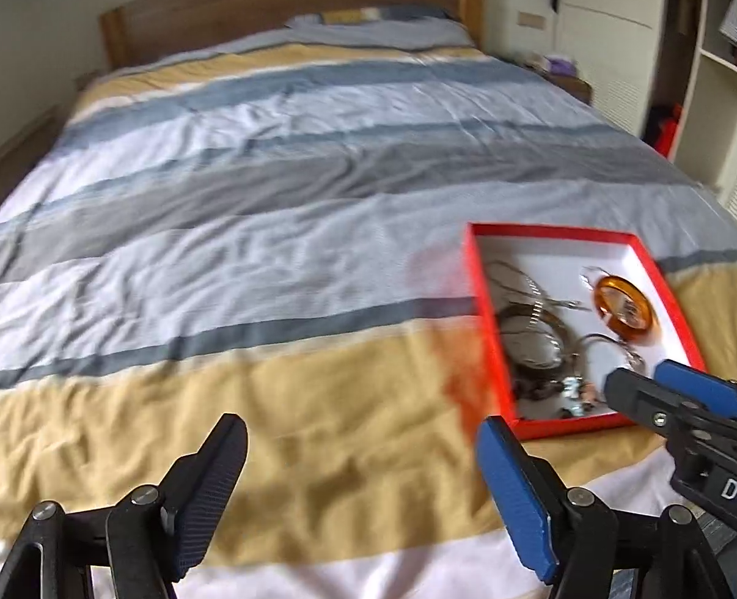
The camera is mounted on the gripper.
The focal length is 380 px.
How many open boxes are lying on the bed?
One
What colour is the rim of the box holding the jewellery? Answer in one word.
Red
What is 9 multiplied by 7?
63
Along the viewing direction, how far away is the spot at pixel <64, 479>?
roughly 207 mm
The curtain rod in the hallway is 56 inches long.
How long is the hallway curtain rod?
56 inches
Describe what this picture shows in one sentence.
A shallow box of jewellery sits on a bed with striped covers, with robot gripper fingers visible at the bottom of the view.
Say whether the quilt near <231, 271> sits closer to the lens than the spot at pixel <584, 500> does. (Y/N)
N
